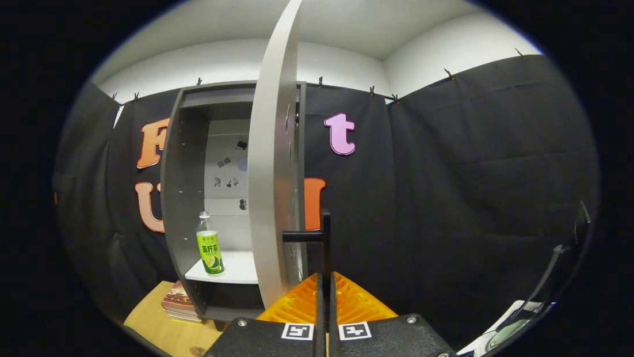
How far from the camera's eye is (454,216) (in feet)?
1.966

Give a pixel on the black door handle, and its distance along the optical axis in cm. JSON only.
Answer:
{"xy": [323, 234], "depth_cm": 12.4}

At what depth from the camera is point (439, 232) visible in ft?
2.148

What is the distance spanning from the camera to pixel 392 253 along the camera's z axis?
895 mm

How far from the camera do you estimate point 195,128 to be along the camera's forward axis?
15.57 inches

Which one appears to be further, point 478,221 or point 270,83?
point 478,221

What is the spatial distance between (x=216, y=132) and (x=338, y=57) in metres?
1.848

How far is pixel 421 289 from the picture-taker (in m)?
0.651

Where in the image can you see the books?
(176, 306)

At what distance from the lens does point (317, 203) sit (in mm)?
815

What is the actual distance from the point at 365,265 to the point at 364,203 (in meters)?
0.387

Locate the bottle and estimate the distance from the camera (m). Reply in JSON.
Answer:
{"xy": [209, 251], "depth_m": 0.284}

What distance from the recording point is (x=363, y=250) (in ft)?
2.803

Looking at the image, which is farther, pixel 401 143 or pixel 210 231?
pixel 401 143

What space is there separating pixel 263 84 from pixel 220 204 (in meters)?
0.518

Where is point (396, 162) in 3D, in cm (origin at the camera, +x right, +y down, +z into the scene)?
(45.0, -11.1, 96.7)

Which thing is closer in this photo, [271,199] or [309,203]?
[271,199]

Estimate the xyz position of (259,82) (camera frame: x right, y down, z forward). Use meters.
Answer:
(-0.044, -0.083, 0.116)

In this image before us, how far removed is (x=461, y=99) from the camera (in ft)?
1.856

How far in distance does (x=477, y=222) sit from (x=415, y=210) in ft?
1.169
